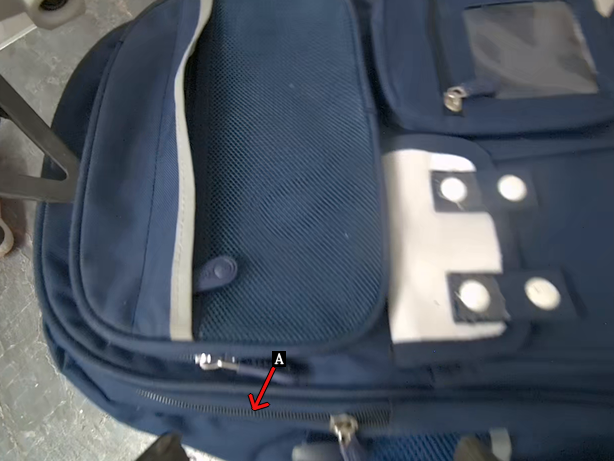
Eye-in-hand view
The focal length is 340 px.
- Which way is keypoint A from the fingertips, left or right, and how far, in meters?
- That's 0.029 meters to the left.
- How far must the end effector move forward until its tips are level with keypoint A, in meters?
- 0.052 meters.
